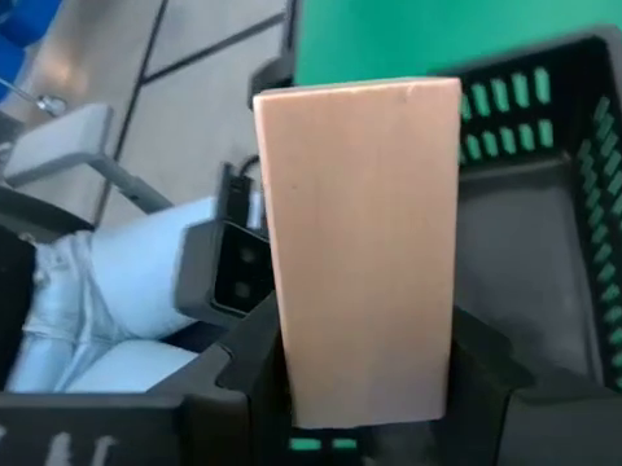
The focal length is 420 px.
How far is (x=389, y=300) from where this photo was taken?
7.1 centimetres

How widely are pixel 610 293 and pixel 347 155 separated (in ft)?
0.391

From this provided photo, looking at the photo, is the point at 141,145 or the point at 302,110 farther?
the point at 141,145

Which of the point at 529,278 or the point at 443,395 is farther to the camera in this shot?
the point at 529,278

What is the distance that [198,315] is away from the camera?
0.679 feet

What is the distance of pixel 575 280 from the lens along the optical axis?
0.157 meters

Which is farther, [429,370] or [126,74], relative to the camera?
[126,74]

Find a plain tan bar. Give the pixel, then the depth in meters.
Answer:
(360, 233), 0.067 meters

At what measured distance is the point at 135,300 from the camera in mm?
505

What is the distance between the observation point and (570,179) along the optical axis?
6.70 inches

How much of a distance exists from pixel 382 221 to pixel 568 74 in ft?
0.403

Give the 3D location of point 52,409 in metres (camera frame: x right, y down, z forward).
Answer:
(-0.022, 0.015, 0.034)

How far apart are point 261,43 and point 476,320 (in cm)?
189.1

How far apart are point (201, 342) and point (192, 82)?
5.652 feet

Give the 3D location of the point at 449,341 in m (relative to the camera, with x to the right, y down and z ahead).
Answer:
(0.025, 0.020, 0.076)

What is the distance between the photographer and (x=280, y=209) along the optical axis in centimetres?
6.6

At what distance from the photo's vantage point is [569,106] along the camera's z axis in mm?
155

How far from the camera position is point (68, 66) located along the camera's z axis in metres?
2.971
